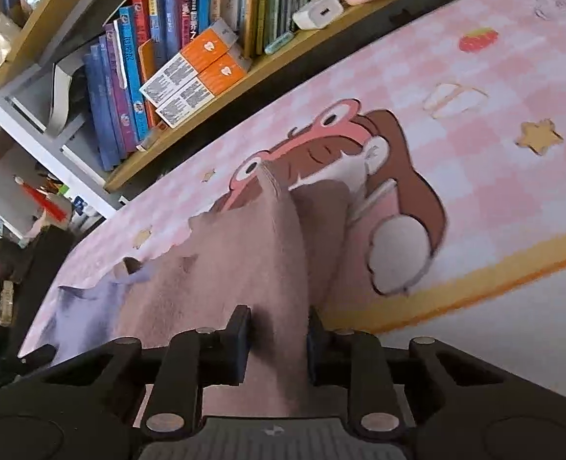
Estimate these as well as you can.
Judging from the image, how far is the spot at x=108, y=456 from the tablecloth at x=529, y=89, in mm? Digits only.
244
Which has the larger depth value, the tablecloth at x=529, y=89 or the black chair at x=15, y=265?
black chair
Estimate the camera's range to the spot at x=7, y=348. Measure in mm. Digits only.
530
